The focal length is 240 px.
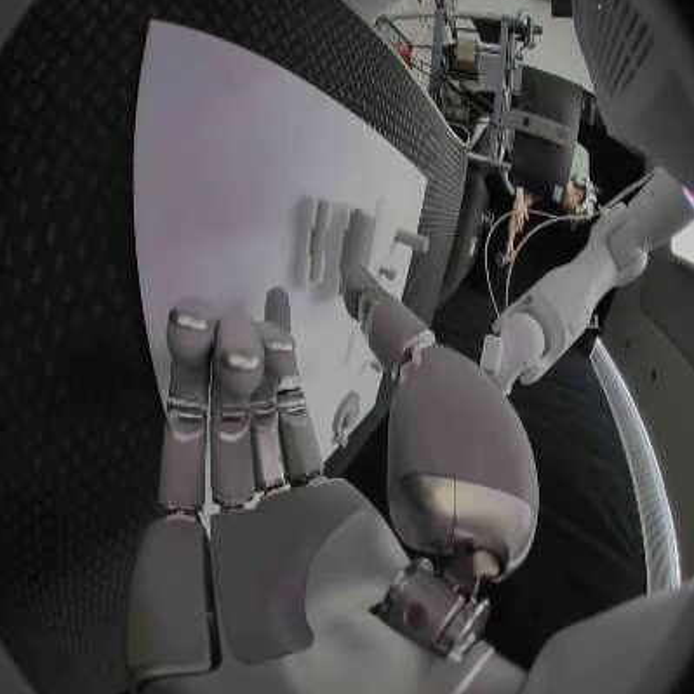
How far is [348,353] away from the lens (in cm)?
29.7

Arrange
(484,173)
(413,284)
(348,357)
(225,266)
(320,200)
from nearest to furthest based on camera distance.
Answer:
(225,266) < (320,200) < (348,357) < (413,284) < (484,173)

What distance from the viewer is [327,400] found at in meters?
0.298

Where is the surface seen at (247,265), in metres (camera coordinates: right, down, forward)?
(-0.062, -0.042, 0.135)

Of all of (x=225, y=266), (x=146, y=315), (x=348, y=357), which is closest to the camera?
(x=146, y=315)

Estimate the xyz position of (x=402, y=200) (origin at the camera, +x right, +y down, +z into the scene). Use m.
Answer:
(0.075, -0.154, 0.280)

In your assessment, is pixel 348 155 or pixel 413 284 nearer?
pixel 348 155

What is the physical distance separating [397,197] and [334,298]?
0.139 meters

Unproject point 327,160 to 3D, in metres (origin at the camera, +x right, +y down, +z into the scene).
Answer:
(-0.013, -0.114, 0.156)

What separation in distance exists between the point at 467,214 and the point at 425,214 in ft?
3.743

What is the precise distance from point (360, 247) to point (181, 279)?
13.4 centimetres

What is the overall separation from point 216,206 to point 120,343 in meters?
0.079

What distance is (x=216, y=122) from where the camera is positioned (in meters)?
0.085

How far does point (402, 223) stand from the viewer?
0.989 ft

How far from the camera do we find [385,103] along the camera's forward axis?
188mm

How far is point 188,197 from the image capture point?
8.9cm

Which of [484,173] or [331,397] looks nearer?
[331,397]

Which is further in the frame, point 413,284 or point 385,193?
point 413,284

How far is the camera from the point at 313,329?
8.57 inches

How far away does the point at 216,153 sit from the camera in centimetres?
9.2

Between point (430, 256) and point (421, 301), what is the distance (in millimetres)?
95

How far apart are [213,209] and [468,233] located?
1525 mm

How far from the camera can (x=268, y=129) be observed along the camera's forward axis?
0.110 meters
